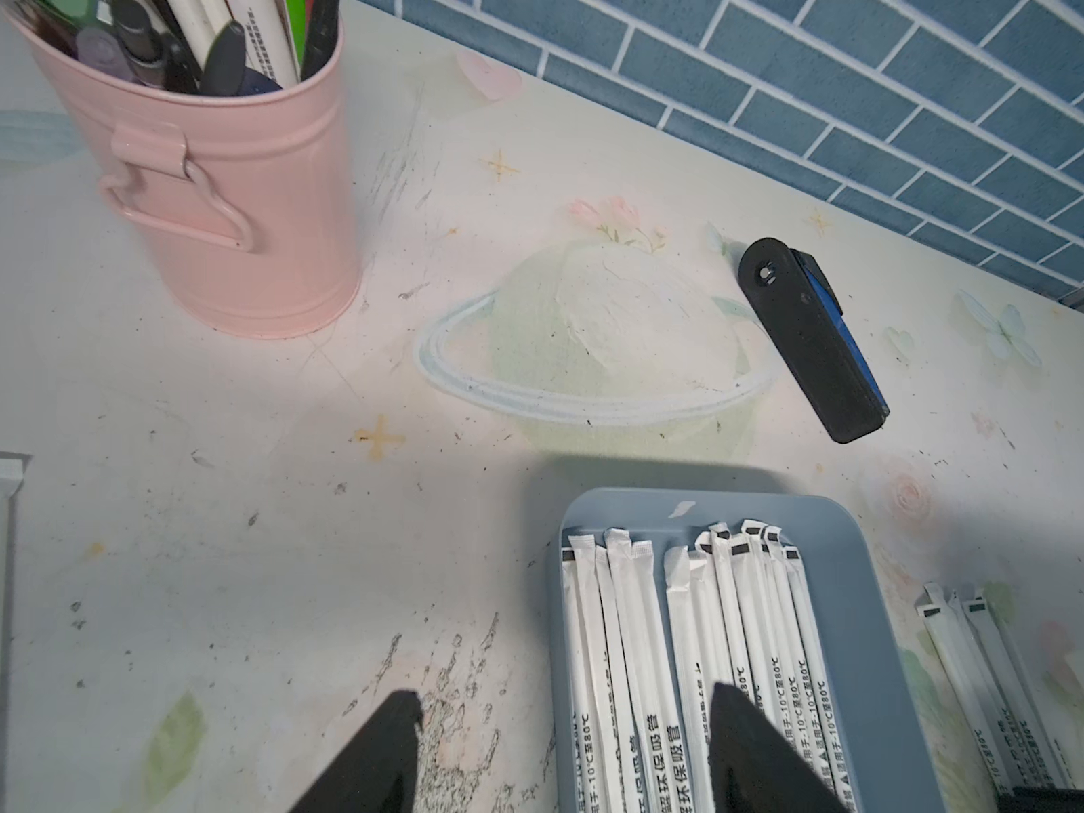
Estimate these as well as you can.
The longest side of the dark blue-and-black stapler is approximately 16.0 centimeters.
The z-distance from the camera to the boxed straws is 22.7 centimeters.
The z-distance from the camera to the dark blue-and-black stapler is 34.1 centimeters.
